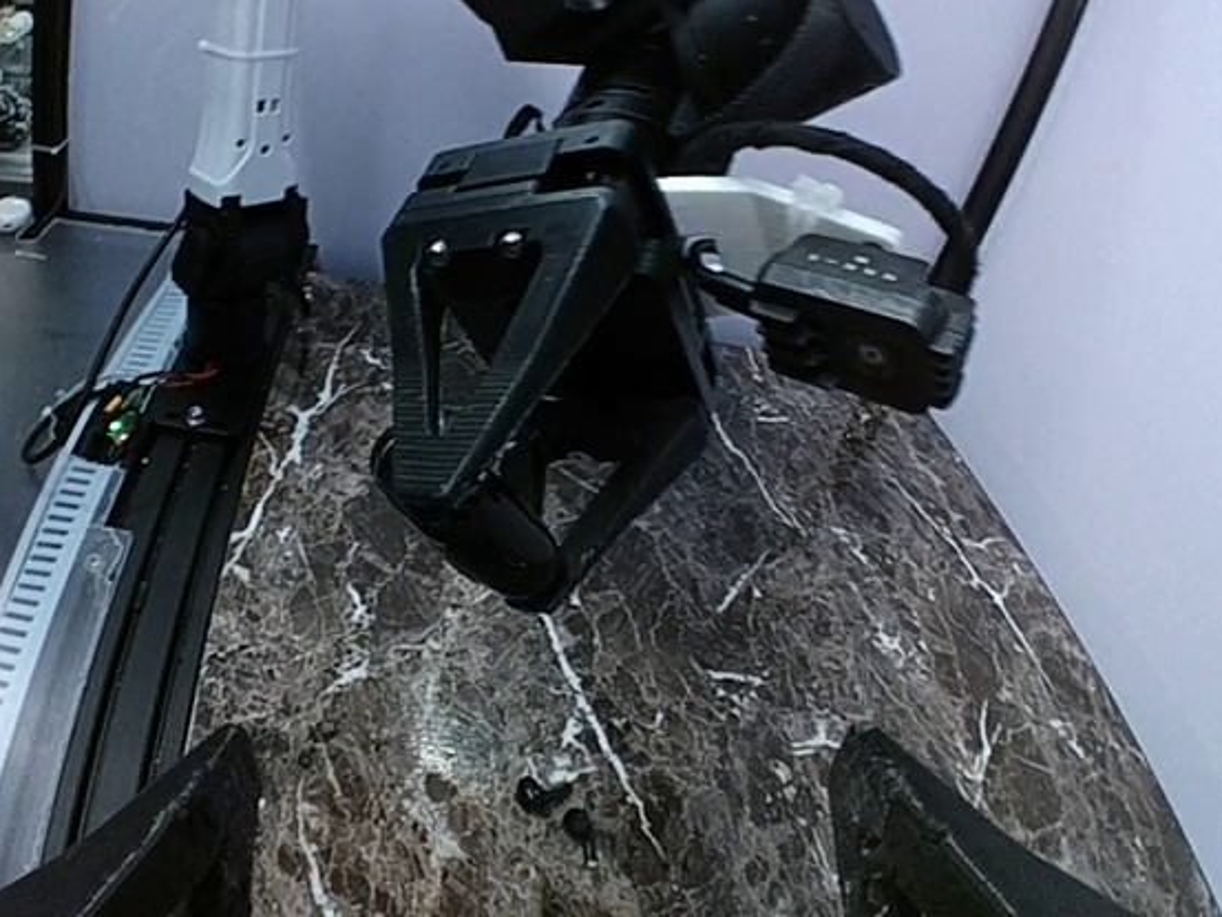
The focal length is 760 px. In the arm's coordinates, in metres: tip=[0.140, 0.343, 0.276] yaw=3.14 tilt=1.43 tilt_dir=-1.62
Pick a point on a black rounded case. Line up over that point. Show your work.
Black rounded case: pixel (500, 531)
Going straight down, the gripper lands: below the picture
Error right in the picture ≈ -0.002 m
Error up in the picture ≈ 0.073 m
Picture right, in the arm's axes = (cos(yaw), sin(yaw)) = (cos(3.14), sin(3.14)) = (-1.000, 0.002)
Picture up, in the arm's axes = (-sin(yaw), cos(yaw)) = (-0.002, -1.000)
Move = error right × picture right + error up × picture up = -0.002 × (-1.000, 0.002) + 0.073 × (-0.002, -1.000) = (0.002, -0.073) m
Goal = tip + move = (0.140, 0.343) + (0.002, -0.073) = (0.142, 0.270) m
Length of the move = √(0.002² + (-0.073)²) = 0.073 m
Lined up before moving (within 0.02 m)? 0.073 ≥ 0.02, so no
